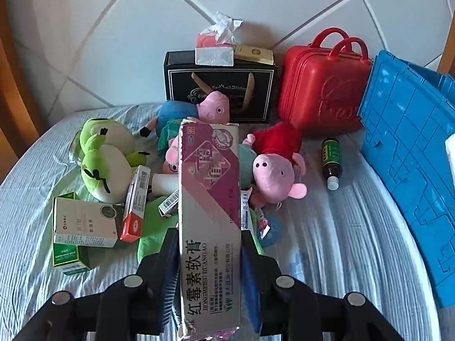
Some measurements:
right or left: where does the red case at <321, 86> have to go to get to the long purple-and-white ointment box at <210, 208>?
left
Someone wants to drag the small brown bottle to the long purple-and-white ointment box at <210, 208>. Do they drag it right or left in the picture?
left
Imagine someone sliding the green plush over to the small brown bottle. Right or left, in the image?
right
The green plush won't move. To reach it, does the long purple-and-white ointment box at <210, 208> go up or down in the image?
up
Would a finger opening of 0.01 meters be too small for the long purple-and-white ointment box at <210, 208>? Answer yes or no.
Yes.
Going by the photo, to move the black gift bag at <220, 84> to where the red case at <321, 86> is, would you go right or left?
right
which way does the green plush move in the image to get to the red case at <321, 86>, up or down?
up
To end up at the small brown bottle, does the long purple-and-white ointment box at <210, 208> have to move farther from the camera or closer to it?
farther
